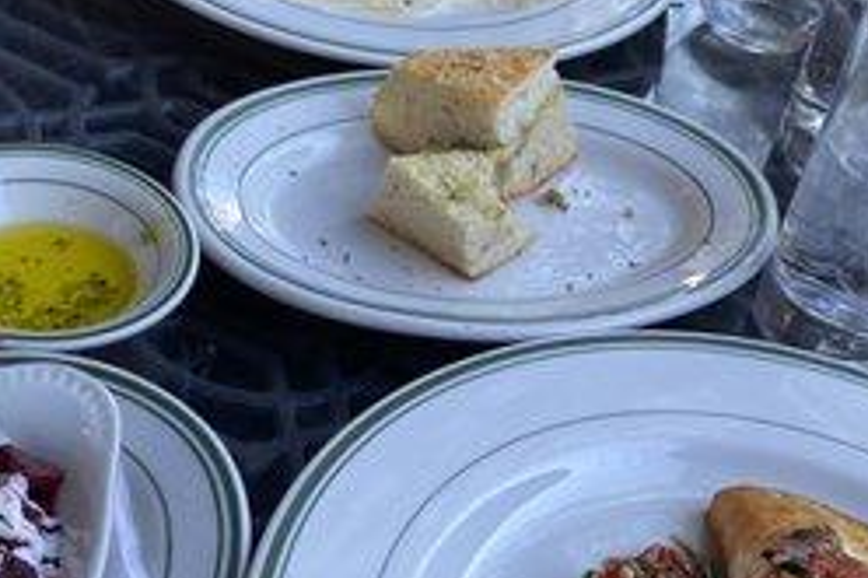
Prompt: In the real world, how long is the small white dish at (586, 222) (inches)? Reply in plain English.
Response: around 7.2 inches

Prompt: Give me the depth of the small white dish at (586, 222). Give it in inches. Reply in plain English.
Response: Maybe 27.3 inches.

